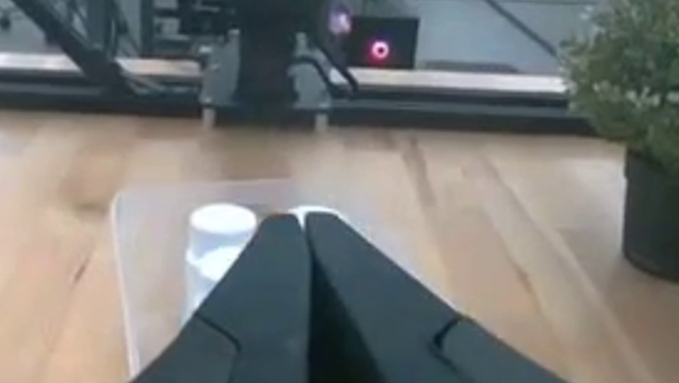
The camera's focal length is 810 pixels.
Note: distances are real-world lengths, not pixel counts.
A straight line from point (x=113, y=162) to point (x=277, y=309) would be 62.3 cm long.
A straight line from point (x=6, y=128) to point (x=143, y=264) would be 29.4 cm long.
A straight line from point (x=267, y=135) to point (x=252, y=279) would be 68.0 cm long.
